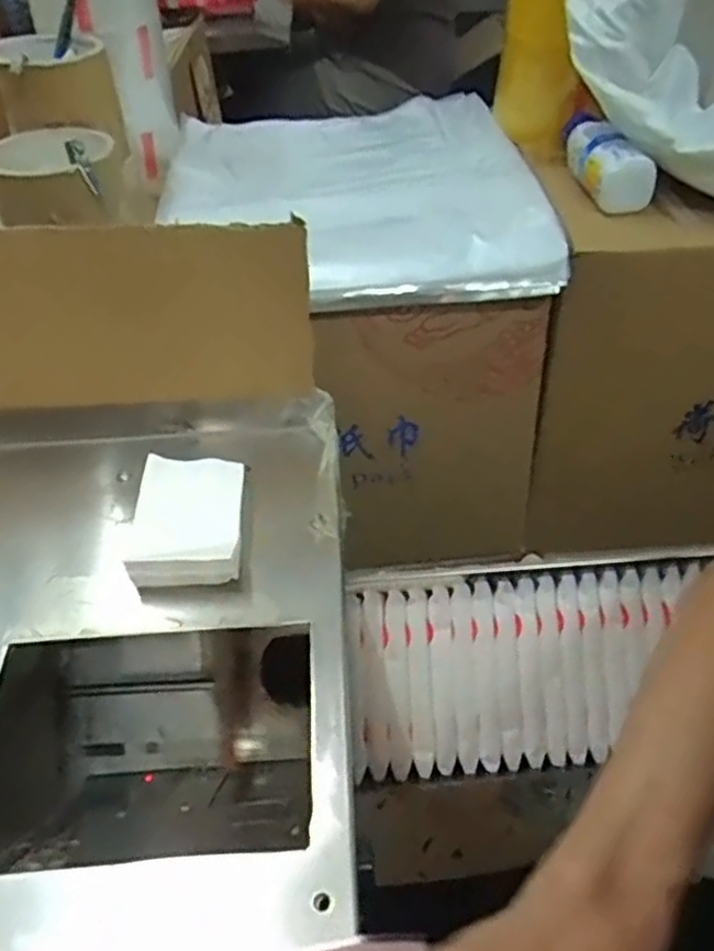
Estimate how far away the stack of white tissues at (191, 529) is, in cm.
47.3
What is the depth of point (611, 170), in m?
0.623
